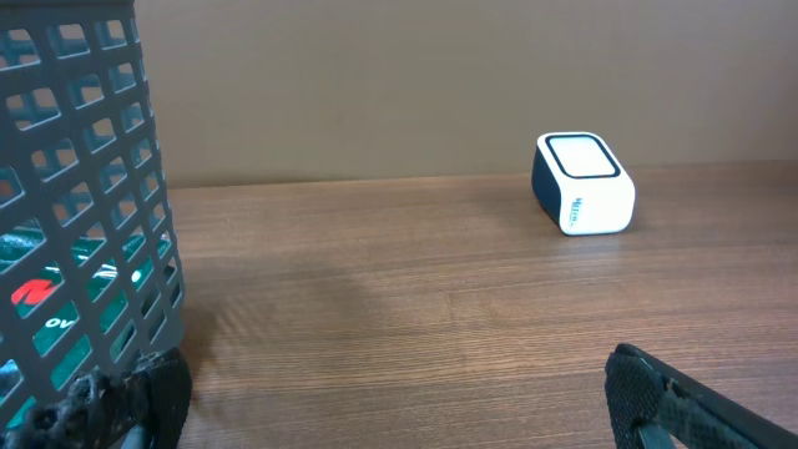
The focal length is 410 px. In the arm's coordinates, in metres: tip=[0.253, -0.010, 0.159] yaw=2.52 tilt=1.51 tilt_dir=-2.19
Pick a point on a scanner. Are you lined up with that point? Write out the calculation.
Scanner: at (582, 185)
Spot straight below the gripper: below the picture
Offset right in the picture ≈ 0.203 m
Offset up in the picture ≈ 0.351 m
Picture right, in the arm's axes = (cos(yaw), sin(yaw)) = (cos(2.52), sin(2.52)) = (-0.813, 0.582)
Picture up, in the arm's axes = (-sin(yaw), cos(yaw)) = (-0.582, -0.813)
Move = offset right * picture right + offset up * picture up = 0.203 * (-0.813, 0.582) + 0.351 * (-0.582, -0.813) = (-0.369, -0.167) m
Target = tip + move = (0.253, -0.010) + (-0.369, -0.167) = (-0.116, -0.177) m
Distance to move = sqrt((-0.369)^2 + (-0.167)^2) = 0.405 m
Lined up (within 0.02 m)? 0.405 >= 0.02, so no
